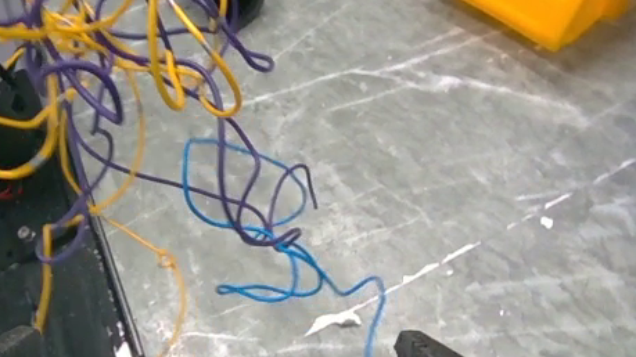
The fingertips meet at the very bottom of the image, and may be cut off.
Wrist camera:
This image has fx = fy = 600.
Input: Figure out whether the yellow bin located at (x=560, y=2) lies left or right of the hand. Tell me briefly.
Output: From what I can see, right.
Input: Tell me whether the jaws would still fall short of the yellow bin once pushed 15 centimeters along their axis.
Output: yes
